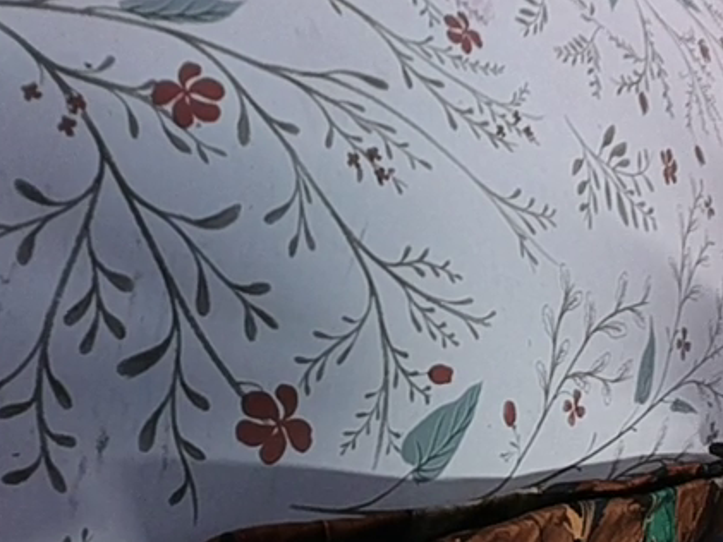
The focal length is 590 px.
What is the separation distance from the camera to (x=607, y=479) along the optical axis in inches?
7.73

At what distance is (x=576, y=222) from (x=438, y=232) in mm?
64

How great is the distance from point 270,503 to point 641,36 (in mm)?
246

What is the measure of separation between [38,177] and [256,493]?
0.08m

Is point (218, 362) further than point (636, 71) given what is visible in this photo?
No

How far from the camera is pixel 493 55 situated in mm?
176

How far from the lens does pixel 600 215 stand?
20.1cm

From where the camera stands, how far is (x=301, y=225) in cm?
13.5

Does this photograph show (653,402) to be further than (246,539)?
Yes

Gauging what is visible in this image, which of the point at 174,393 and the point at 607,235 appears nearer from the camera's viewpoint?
the point at 174,393

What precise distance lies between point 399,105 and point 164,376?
0.09 metres

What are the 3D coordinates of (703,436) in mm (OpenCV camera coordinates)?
(168, 79, 245)

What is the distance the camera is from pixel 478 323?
0.16 m

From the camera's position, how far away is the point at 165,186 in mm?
118

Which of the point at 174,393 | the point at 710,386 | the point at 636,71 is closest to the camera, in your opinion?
the point at 174,393

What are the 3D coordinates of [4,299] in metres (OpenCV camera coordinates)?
(-0.069, 0.005, 0.098)

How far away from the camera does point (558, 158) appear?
0.622 ft

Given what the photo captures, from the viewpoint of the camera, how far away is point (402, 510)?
0.14 meters

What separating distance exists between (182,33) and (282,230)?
0.05 m

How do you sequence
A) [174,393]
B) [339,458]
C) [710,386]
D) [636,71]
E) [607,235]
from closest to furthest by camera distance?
[174,393] → [339,458] → [607,235] → [636,71] → [710,386]

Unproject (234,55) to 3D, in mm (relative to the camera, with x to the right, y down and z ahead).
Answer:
(-29, -51, 128)

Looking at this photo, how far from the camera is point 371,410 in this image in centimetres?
14.2

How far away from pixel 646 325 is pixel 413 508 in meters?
0.13
